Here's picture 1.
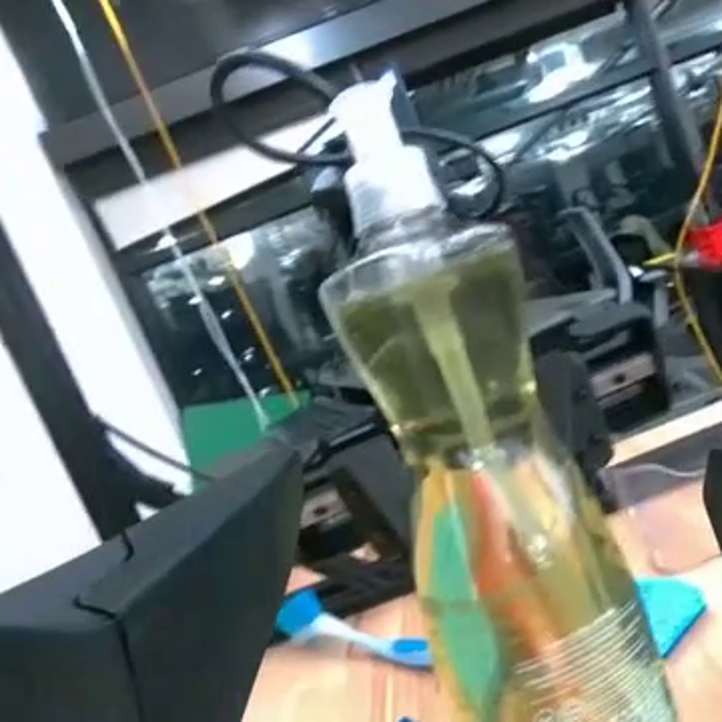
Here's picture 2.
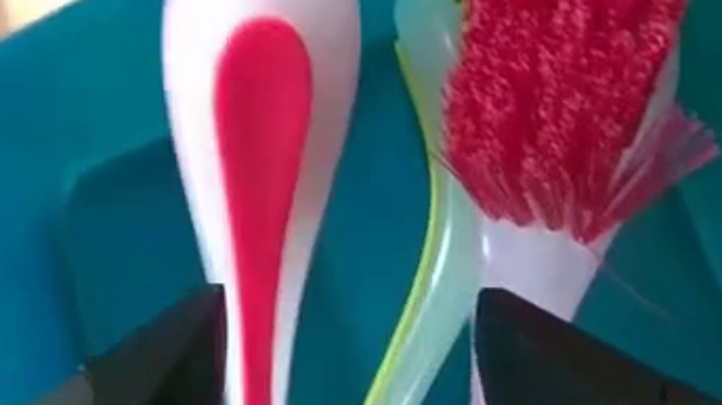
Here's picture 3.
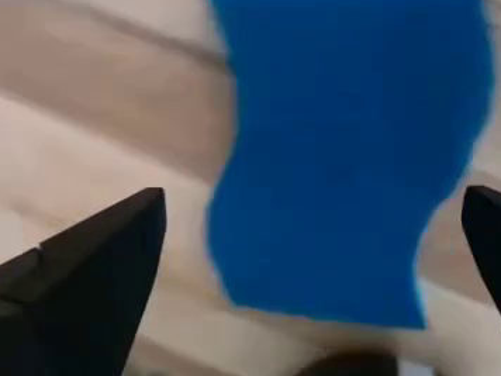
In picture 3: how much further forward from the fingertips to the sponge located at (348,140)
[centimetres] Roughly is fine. Approx. 3cm.
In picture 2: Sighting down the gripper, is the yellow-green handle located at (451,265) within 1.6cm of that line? no
